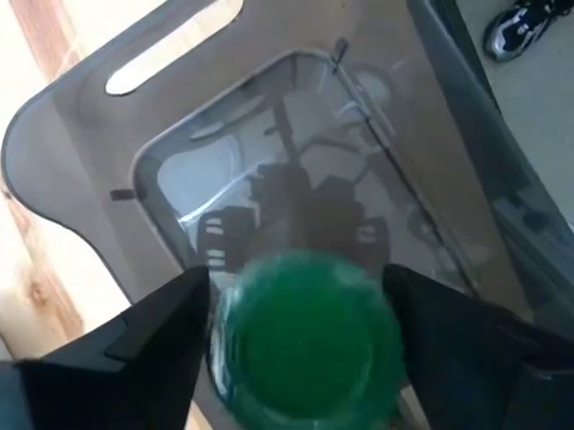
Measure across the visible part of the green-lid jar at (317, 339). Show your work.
Actual size ~ 4.3 cm
Endpoints: (211, 339), (401, 339)
Size in pixels = 401 - 211 = 190 px
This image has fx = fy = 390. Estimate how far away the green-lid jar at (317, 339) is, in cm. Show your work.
Depth = focal length * actual size / size in pixels = 390 * 4.3 / 190 = 8.8 cm
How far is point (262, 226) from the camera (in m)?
0.198
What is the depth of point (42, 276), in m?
0.207
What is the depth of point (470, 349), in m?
0.067
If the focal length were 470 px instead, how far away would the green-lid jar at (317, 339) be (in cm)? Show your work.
Depth = focal length * actual size / size in pixels = 470 * 4.3 / 190 = 10.6 cm
